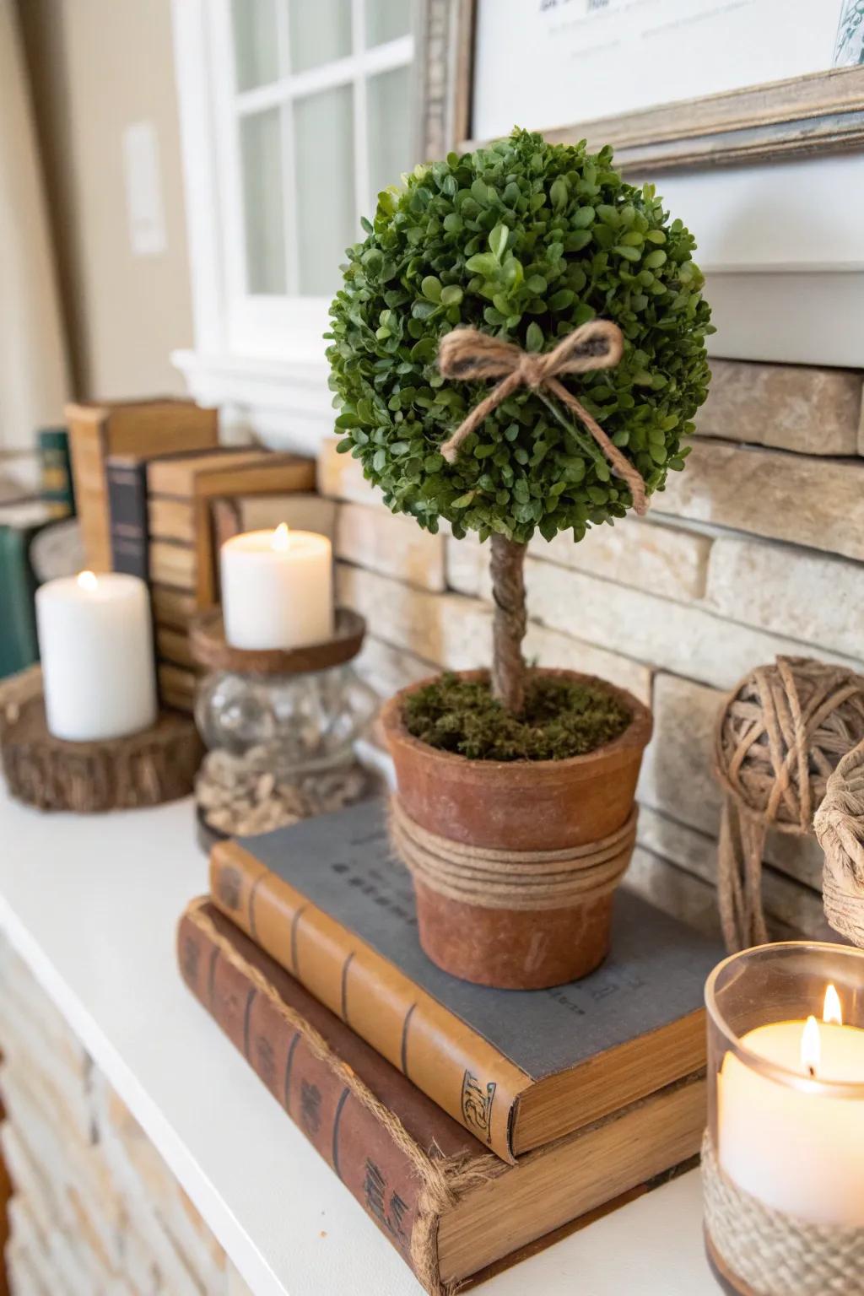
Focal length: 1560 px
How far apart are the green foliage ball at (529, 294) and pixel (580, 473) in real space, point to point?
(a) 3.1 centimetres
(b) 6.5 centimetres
(b)
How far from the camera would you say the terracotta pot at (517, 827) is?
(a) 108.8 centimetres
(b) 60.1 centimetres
(b)
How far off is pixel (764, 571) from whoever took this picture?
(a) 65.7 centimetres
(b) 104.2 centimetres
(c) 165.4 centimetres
(a)
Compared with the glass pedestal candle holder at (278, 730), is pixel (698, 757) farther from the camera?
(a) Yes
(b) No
(b)
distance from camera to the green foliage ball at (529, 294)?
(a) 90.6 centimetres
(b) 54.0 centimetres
(b)
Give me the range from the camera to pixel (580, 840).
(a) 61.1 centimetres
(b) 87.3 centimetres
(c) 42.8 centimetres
(a)
